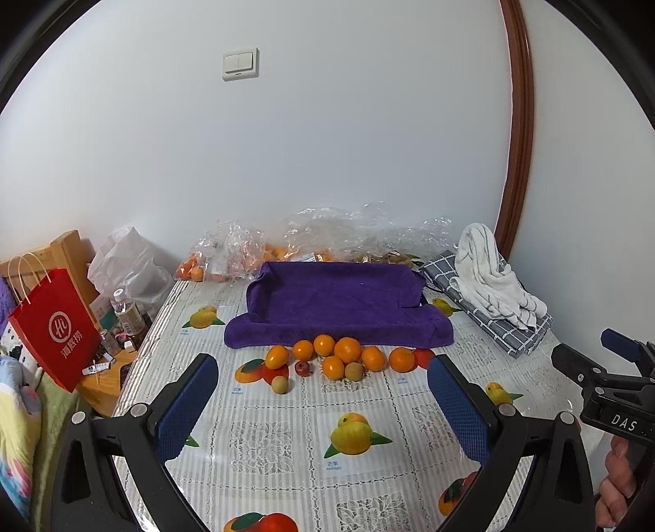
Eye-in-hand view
So is the surface at x=435, y=140 further from the camera than 1m, would you say?
Nope.
Find a small red fruit and give the pixel. It may not be in the frame, in which case answer "NOT_FOUND".
x=303, y=368
Point to the purple towel-lined tray, then give the depth in metres. It may not be in the frame, in which case answer "NOT_FOUND".
x=340, y=303, 0.498m
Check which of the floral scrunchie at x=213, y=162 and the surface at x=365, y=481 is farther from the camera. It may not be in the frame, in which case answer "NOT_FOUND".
NOT_FOUND
Relative to the camera, is the surface at x=316, y=325 nearer than the surface at x=175, y=184?
Yep.
